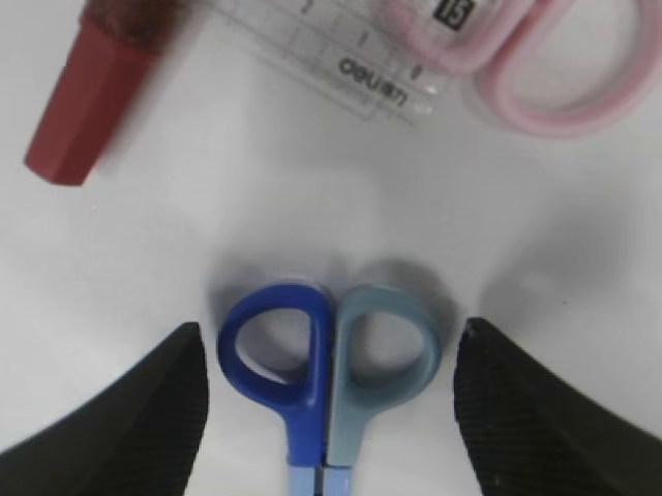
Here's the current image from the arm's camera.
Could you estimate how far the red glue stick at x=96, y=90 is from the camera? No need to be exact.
9 cm

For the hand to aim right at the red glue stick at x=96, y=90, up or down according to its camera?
up

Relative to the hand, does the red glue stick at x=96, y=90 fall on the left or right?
left

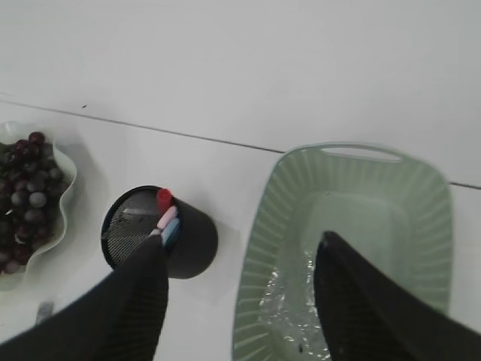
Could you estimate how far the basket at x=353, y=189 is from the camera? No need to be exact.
39 cm

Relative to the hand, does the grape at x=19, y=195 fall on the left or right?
left

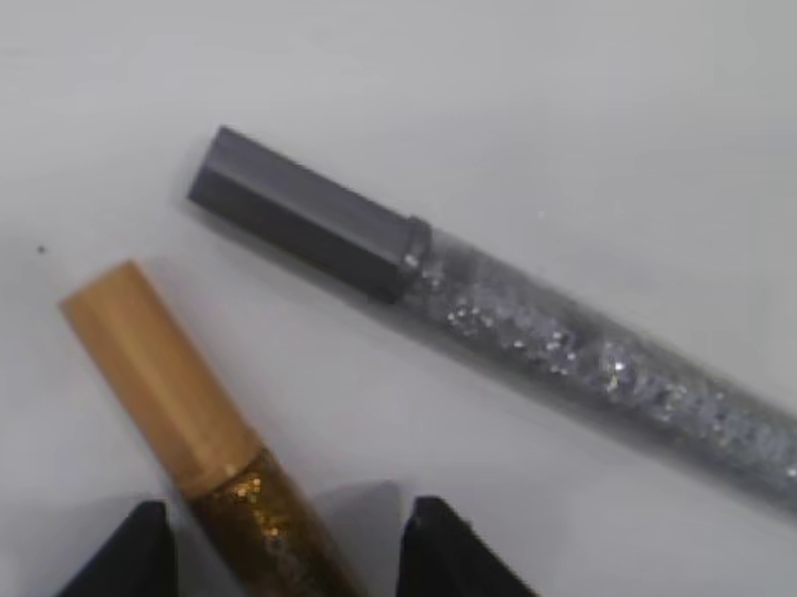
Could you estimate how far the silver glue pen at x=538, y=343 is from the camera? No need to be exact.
12 cm

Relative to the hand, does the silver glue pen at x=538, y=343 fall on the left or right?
right

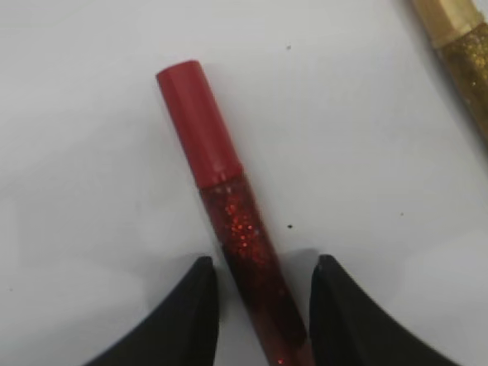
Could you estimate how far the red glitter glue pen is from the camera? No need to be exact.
11 cm

